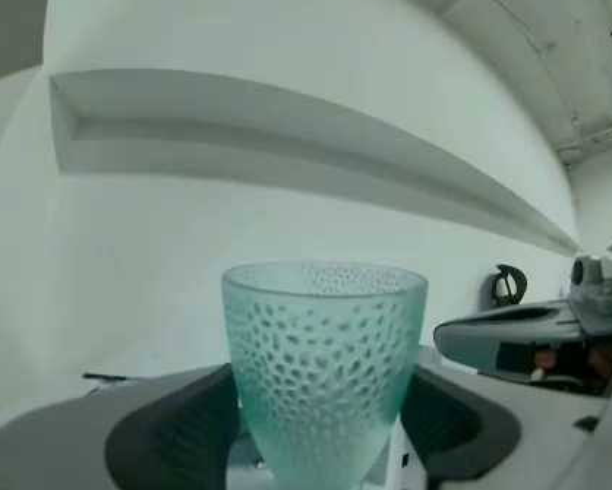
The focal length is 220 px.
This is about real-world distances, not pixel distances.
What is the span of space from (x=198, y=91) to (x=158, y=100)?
9.8 centimetres

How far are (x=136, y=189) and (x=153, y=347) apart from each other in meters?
0.330

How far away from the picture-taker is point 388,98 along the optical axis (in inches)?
19.80

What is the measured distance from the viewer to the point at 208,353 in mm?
406

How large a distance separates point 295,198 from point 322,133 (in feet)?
0.628

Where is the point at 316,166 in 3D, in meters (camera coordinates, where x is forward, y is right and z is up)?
(0.584, 0.028, 0.216)

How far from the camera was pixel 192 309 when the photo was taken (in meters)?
0.416

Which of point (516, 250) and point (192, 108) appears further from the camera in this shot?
point (516, 250)

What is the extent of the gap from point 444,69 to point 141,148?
109.2 cm

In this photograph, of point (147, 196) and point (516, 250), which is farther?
point (516, 250)

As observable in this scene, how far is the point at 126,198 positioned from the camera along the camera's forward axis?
15.99 inches

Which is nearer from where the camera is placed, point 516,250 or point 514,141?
point 514,141

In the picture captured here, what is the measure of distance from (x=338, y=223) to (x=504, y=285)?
88.0cm

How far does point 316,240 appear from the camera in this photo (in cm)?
54.3

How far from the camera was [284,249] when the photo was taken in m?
0.510

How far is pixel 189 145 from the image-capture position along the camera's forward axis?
474 mm

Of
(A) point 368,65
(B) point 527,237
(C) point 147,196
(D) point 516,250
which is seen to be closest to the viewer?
(C) point 147,196

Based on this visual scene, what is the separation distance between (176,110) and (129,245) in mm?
316

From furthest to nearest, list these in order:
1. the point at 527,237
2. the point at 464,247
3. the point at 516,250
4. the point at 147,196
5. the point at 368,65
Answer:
the point at 527,237, the point at 516,250, the point at 464,247, the point at 368,65, the point at 147,196

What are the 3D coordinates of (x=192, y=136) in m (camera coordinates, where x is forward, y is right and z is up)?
(0.479, -0.274, 0.260)

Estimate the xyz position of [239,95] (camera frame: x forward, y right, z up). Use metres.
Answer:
(0.416, -0.144, 0.316)

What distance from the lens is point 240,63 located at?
14.65 inches

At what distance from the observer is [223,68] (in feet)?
1.176
